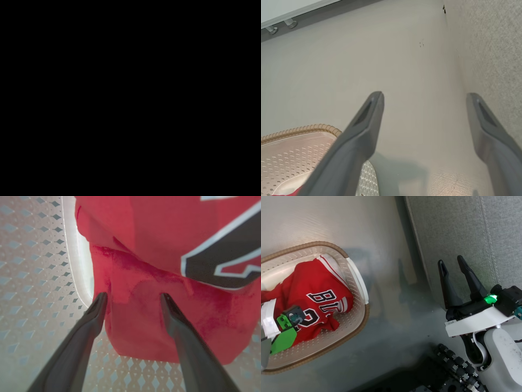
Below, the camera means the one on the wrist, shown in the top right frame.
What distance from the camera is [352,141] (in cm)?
8.4

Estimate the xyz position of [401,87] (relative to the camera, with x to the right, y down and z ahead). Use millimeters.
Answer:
(26, -25, 511)

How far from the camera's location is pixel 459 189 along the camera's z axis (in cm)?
36.9

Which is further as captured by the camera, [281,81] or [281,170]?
[281,81]

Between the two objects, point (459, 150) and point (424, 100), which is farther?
point (424, 100)

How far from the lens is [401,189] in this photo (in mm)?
407

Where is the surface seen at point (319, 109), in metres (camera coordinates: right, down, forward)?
(-0.186, 0.029, 0.575)

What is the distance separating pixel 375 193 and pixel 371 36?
1.457ft

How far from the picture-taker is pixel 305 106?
0.60 metres

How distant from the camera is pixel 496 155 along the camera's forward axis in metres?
0.07

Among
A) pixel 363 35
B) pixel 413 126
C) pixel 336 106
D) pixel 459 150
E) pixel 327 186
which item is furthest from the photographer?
pixel 363 35

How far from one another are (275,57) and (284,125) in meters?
0.29

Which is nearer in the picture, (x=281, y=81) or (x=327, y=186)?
(x=327, y=186)

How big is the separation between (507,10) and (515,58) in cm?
3.6

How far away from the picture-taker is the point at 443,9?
1.903ft

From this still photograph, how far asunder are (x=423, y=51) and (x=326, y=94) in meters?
0.29

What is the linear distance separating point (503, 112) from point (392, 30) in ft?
1.71

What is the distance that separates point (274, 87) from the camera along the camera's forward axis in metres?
0.68

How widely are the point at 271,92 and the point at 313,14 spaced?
0.34 m

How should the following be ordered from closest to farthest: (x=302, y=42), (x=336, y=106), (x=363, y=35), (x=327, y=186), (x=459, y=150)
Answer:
(x=327, y=186)
(x=459, y=150)
(x=336, y=106)
(x=363, y=35)
(x=302, y=42)

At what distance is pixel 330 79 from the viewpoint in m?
0.61

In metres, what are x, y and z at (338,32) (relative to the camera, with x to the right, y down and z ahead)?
(-0.175, -0.219, 0.702)

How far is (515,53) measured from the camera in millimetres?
127
